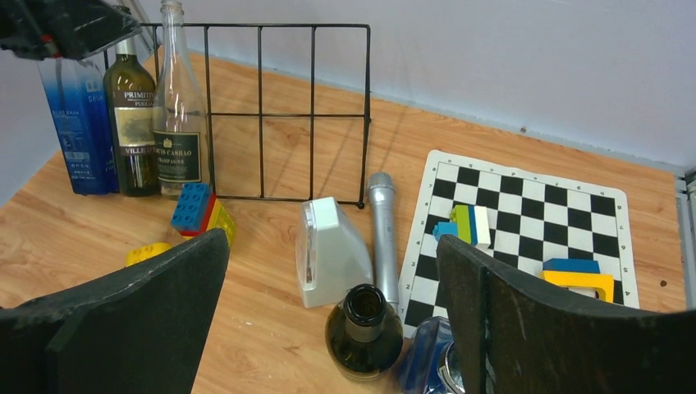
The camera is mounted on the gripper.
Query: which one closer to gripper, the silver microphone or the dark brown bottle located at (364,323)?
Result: The dark brown bottle.
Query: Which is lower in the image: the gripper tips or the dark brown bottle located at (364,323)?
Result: The dark brown bottle located at (364,323).
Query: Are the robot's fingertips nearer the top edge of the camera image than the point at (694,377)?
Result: Yes.
